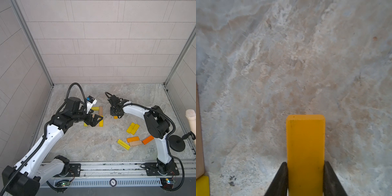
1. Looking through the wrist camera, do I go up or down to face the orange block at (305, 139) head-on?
Up
